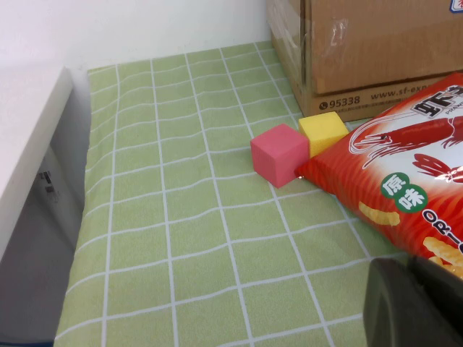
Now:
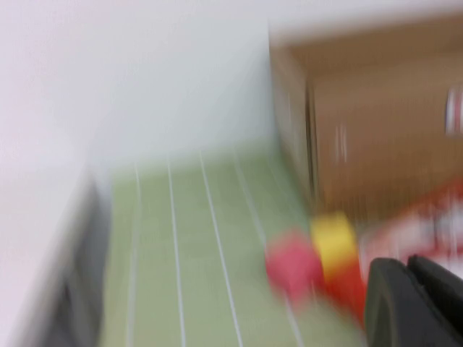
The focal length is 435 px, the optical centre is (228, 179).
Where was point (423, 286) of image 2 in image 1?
on the gripper
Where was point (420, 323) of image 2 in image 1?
on the gripper
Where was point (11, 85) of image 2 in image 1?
out of view
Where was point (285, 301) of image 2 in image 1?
[270, 192]
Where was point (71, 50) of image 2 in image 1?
out of view
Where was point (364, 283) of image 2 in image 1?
[353, 171]
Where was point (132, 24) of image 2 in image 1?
out of view
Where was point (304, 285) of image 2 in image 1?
[291, 176]
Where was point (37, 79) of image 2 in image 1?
out of view
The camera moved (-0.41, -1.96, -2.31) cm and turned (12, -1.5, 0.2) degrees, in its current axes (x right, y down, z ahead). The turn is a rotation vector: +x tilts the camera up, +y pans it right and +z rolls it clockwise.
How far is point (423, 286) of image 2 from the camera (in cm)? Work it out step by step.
In image 1: it moves with the camera, so can't triangulate
Depth by eye ≈ 9.5 cm
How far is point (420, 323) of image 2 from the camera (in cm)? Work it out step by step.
In image 1: it moves with the camera, so can't triangulate
Depth by eye ≈ 7.9 cm
